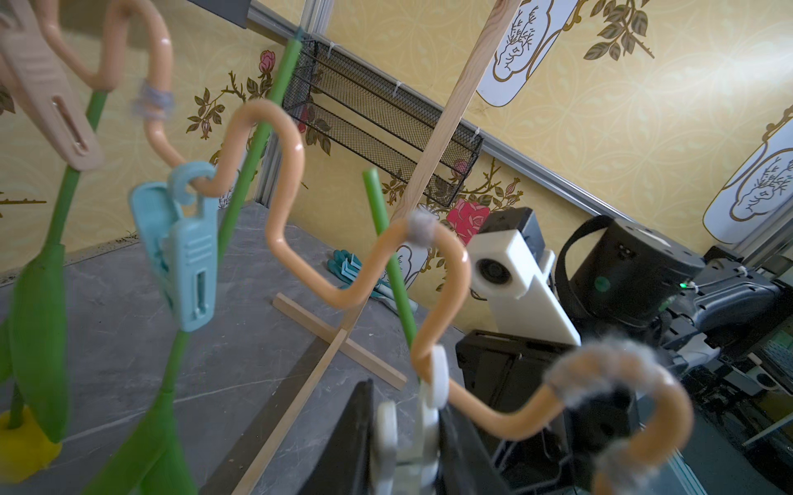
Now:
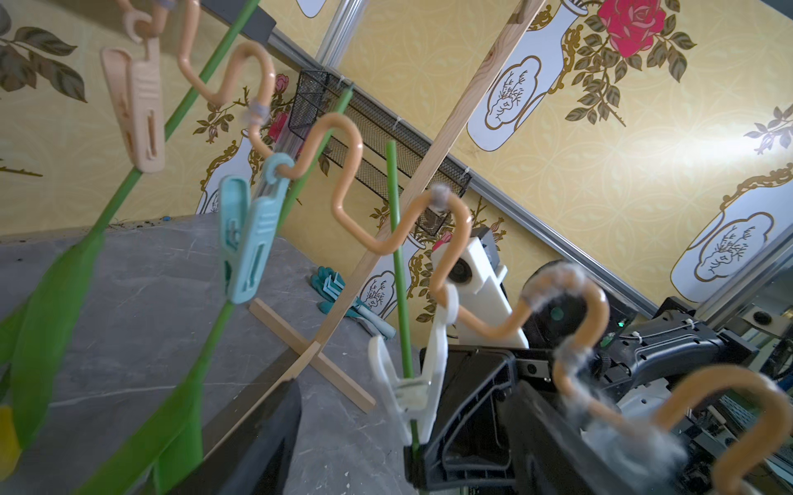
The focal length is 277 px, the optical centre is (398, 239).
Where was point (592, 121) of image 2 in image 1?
[615, 57]
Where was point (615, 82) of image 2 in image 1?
[641, 6]
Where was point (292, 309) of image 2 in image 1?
[314, 297]
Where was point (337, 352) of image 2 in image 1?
[364, 334]
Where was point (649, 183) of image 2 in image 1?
[681, 120]
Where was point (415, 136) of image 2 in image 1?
[418, 101]
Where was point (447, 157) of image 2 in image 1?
[459, 124]
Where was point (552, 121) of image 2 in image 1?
[568, 63]
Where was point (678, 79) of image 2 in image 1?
out of view
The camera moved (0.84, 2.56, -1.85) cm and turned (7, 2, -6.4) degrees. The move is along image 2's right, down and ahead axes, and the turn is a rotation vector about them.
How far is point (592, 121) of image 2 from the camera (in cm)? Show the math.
Same point in image 1: (615, 57)
Lens distortion: small, but non-square pixels can throw off triangulation
Depth by eye ≈ 60.7 cm
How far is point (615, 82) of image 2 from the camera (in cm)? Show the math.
Same point in image 1: (641, 6)
Lens distortion: small, but non-square pixels can throw off triangulation
Depth by eye ≈ 58.6 cm
